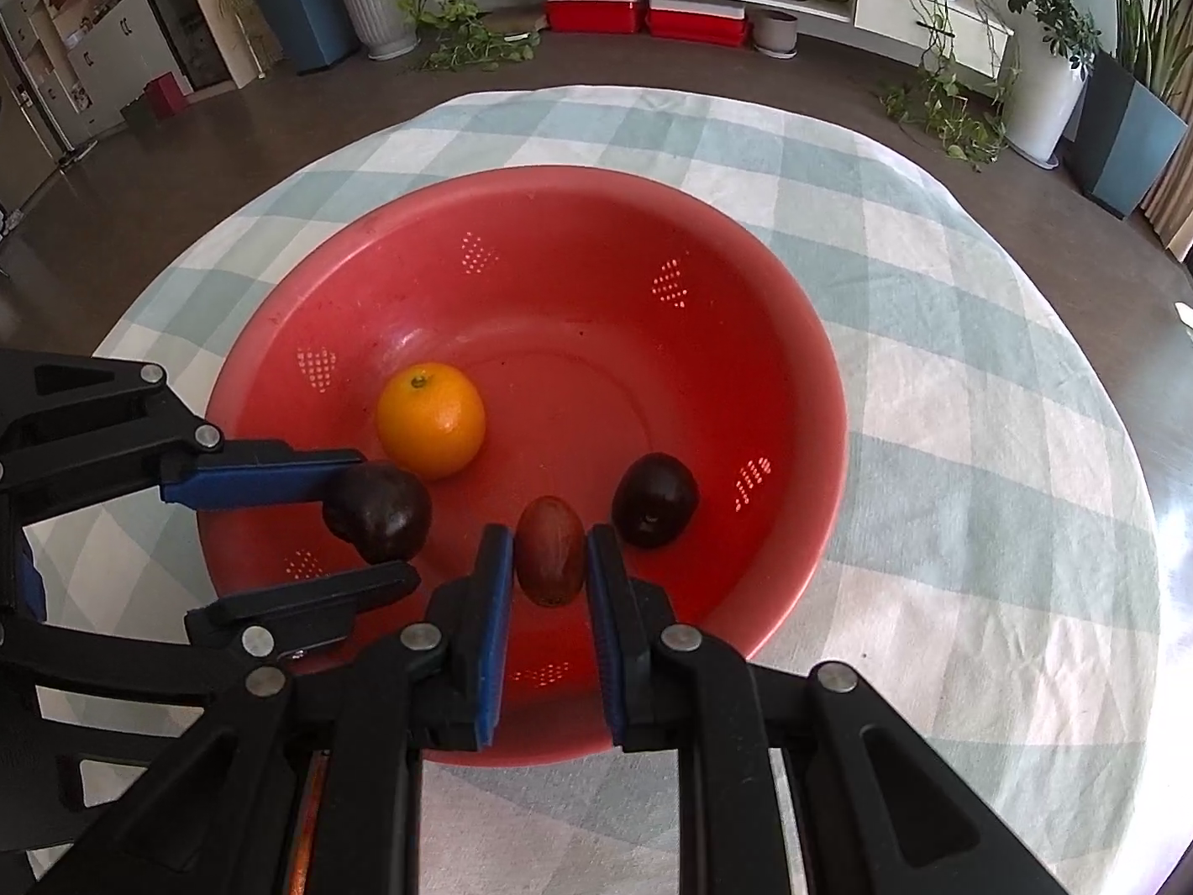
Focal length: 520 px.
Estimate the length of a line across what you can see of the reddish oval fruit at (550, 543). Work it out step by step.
True size: about 2.8 cm
Endpoints: (550, 496), (550, 608)
Apparent size = 608 - 496 = 112 px
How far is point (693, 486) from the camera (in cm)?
15.0
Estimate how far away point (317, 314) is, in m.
0.180
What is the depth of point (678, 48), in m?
1.413
